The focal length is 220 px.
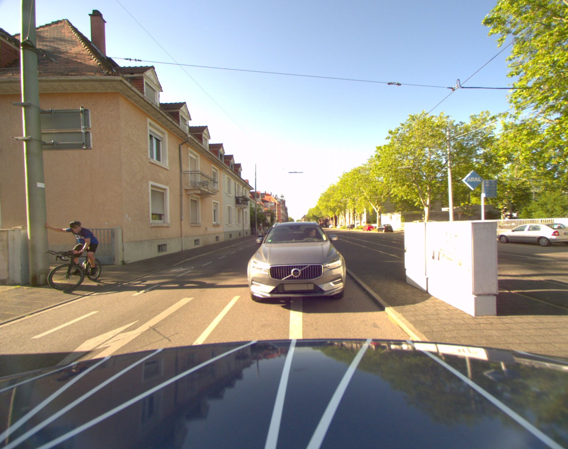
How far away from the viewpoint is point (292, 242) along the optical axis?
23.6 feet

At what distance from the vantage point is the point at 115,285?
7090 millimetres

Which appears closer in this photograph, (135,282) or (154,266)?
(135,282)

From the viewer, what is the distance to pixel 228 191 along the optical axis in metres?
25.0

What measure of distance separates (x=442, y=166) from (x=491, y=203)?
88.6 ft

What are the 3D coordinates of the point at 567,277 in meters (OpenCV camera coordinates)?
(7.42, 1.40, 5.44)

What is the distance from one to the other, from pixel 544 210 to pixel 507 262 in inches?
831

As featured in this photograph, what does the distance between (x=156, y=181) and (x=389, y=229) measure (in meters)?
36.6

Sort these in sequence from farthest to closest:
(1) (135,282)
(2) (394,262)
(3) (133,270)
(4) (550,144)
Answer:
(4) (550,144)
(3) (133,270)
(2) (394,262)
(1) (135,282)

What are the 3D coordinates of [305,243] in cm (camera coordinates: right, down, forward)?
(60, 53, 614)

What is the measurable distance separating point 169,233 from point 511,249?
19.3m

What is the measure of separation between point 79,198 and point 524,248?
76.3 ft

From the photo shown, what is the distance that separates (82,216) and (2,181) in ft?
11.9

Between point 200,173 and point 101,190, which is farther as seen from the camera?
point 200,173

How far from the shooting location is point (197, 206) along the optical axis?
55.9ft

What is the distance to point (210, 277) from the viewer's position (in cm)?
769

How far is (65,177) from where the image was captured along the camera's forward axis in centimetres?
969

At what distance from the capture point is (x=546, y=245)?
12850mm

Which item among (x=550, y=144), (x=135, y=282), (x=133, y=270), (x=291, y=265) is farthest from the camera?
(x=550, y=144)

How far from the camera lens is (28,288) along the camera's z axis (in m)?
6.06

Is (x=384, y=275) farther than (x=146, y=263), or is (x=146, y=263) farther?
(x=146, y=263)

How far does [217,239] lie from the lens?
69.1 feet

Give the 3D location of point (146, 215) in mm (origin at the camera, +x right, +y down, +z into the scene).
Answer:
(-6654, -441, 11154)
